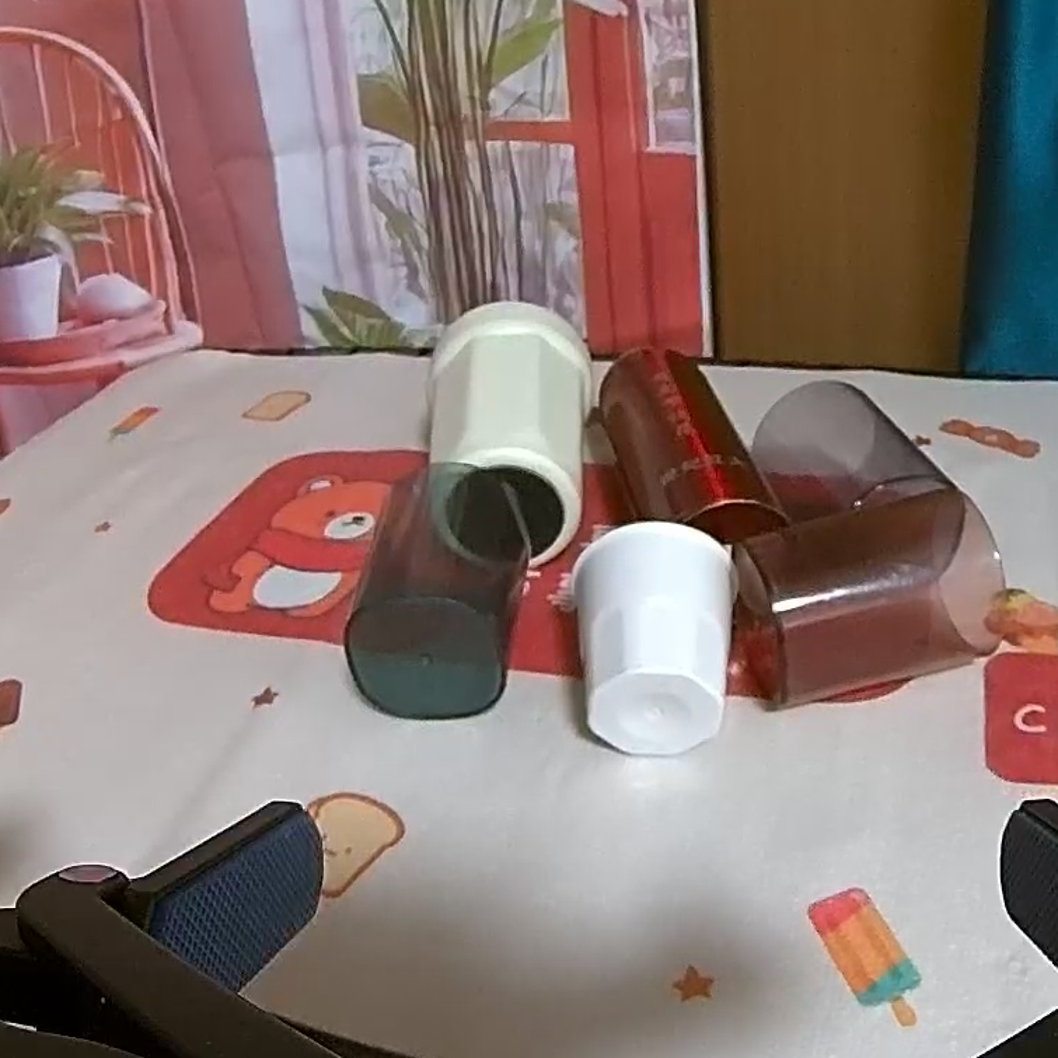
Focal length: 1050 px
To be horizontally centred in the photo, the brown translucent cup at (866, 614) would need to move left.
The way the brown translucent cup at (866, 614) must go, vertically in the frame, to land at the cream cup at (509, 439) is up.
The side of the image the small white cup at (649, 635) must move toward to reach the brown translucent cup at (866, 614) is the right.
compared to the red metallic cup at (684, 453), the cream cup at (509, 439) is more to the left in this shot.
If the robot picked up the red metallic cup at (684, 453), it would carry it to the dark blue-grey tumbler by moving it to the left in the frame.
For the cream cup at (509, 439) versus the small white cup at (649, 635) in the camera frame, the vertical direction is up.
